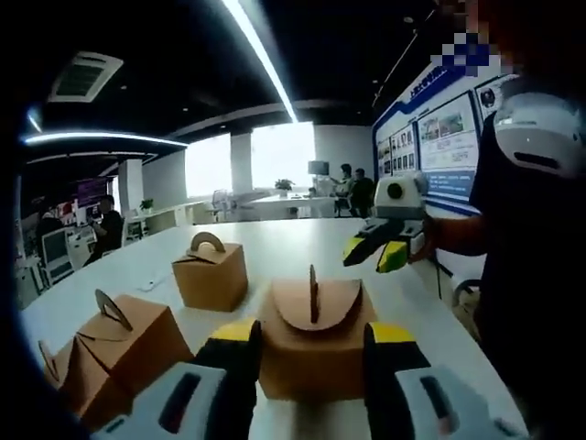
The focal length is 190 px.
[request] Find the distance between the spot at (183, 129) and the spot at (296, 305). Measure in meters. Roughly is fine.
[reply] About 5.2m.
[request] The spot at (183, 129) — depth (meters)? Roughly is fine.
[reply] About 3.5m.
[request] Depth to the spot at (297, 148), please. Measure in meters. Roughly is fine.
[reply] About 4.3m.
[request] Where along the depth axis is the spot at (373, 137), counting from the camera (meters)? Roughly is fine.
[reply] About 4.1m.
[request] I'd like the distance from the camera to the spot at (276, 205). Measure in meters. Roughly is fine.
[reply] About 2.6m.
[request] The spot at (385, 311) or the spot at (296, 305): which one is nearer the camera?
[reply] The spot at (296, 305).
[request] Tell me the distance between the spot at (164, 148) and the spot at (276, 205). Measure in meters. Roughly is fine.
[reply] About 4.4m.
